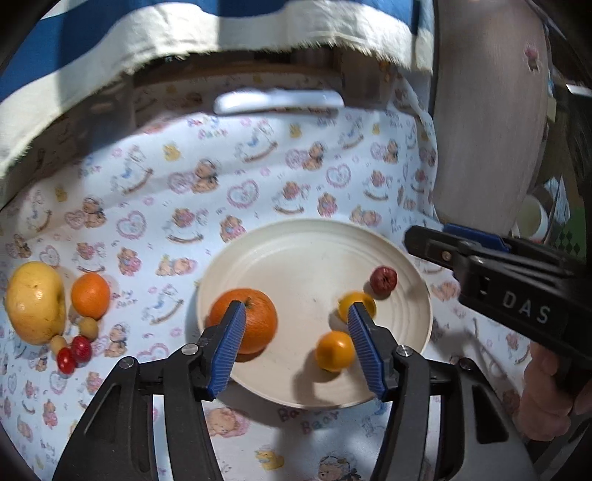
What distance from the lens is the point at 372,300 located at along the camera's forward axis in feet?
0.600

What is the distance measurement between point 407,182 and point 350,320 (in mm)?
322

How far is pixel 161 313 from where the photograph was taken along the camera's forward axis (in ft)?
0.597

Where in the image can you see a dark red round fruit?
(384,280)

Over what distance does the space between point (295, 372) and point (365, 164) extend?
0.273 metres

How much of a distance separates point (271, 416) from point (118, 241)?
229mm

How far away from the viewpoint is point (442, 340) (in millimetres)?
160

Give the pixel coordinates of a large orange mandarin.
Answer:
[251,320]

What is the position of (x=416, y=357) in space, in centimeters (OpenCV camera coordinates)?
(4.5, 4.0, 6.7)

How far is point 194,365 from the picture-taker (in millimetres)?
67

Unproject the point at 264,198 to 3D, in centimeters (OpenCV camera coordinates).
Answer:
(-3.5, -5.7, 26.2)

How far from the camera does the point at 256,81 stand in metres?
0.277

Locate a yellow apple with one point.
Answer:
[35, 302]

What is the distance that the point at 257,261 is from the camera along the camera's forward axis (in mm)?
223

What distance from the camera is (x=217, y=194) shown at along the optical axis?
9.14 inches

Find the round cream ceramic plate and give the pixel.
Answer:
[414,322]

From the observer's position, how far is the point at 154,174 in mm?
182

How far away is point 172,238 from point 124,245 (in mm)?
60

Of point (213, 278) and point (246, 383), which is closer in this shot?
point (246, 383)

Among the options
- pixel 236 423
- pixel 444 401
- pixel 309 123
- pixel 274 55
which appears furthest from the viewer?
pixel 274 55

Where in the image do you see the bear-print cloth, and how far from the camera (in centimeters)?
(259, 178), 24.6 centimeters

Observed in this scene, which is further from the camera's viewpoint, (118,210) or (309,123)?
(309,123)
